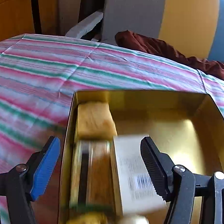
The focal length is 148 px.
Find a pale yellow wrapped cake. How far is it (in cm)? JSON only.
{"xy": [96, 121], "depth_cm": 21.8}
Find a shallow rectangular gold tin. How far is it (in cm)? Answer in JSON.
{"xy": [218, 123], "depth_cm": 20.9}
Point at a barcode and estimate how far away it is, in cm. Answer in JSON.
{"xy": [138, 178], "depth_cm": 14.0}
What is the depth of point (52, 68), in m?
0.367
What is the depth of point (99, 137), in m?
0.210
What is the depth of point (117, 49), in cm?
44.3
